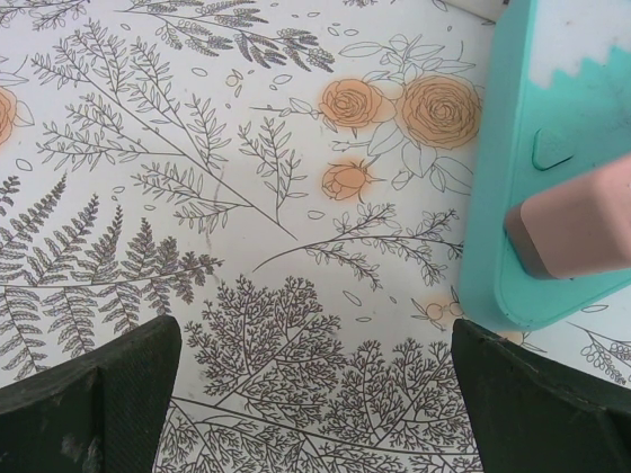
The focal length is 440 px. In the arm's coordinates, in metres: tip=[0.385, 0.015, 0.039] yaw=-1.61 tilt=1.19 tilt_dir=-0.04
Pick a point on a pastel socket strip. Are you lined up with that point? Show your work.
Pastel socket strip: at (558, 124)
Where the gripper would land if lowered vertically: (313, 340)
Gap right in the picture ~ 0.084 m
Gap up in the picture ~ 0.068 m
Picture right, in the arm's axes = (cos(yaw), sin(yaw)) = (cos(-1.61), sin(-1.61)) = (-0.039, -0.999)
Picture up, in the arm's axes = (-sin(yaw), cos(yaw)) = (0.999, -0.039)
Move = gap right * picture right + gap up * picture up = 0.084 * (-0.039, -0.999) + 0.068 * (0.999, -0.039) = (0.065, -0.087) m
Target = tip + move = (0.385, 0.015) + (0.065, -0.087) = (0.450, -0.072) m
Distance to move = sqrt(0.065**2 + (-0.087)**2) = 0.109 m
Lined up (within 0.02 m)? 0.109 >= 0.02, so no
